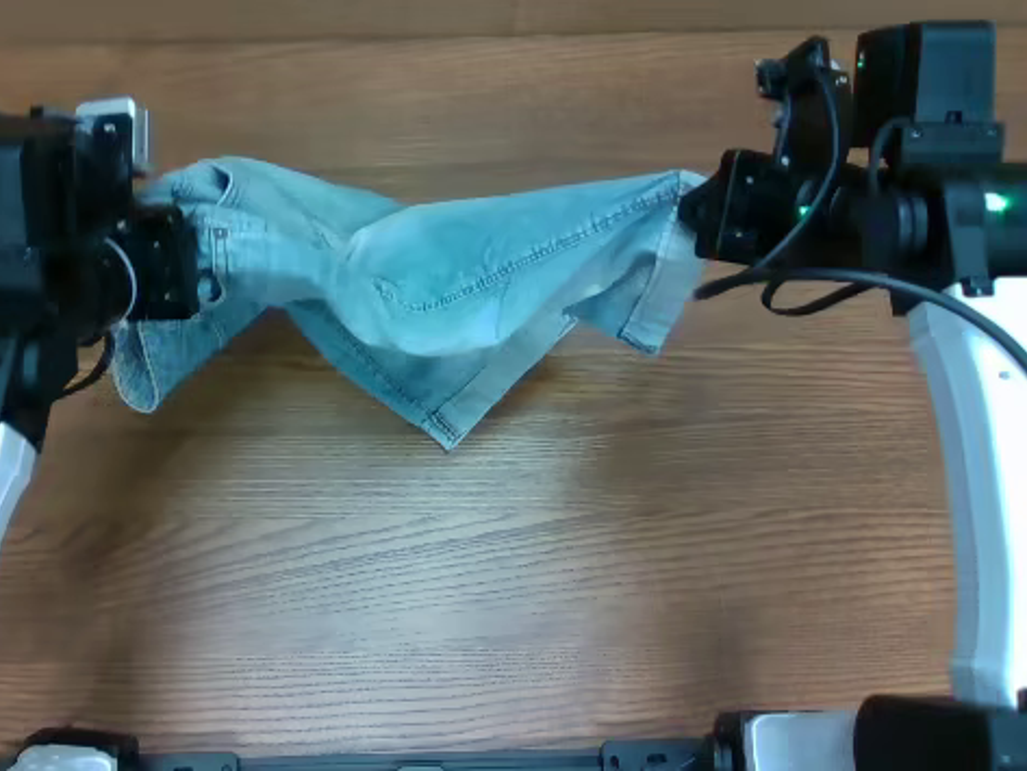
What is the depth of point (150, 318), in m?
0.615
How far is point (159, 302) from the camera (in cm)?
60.9
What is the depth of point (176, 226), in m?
0.590
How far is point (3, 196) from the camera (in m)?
0.473
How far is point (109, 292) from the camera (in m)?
0.561
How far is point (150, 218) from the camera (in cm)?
59.0
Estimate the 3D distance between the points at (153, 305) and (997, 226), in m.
0.446
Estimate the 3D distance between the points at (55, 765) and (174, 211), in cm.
35.6
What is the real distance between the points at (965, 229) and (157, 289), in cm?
42.7
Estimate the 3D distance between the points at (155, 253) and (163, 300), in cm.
3.0
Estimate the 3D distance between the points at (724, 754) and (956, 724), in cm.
31.7
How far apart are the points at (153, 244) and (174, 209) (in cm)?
2.7
